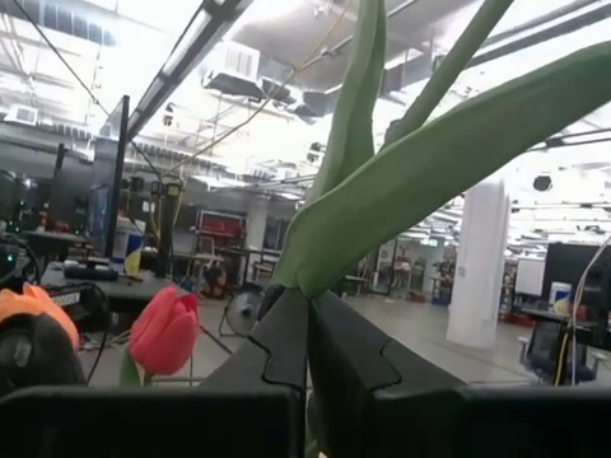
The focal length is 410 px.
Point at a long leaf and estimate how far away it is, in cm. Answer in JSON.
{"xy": [433, 164], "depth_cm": 9.9}
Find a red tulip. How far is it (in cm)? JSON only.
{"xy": [167, 325], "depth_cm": 22.6}
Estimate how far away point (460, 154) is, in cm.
9.7
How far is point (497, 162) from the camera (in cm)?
9.6
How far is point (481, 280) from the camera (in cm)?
476.5
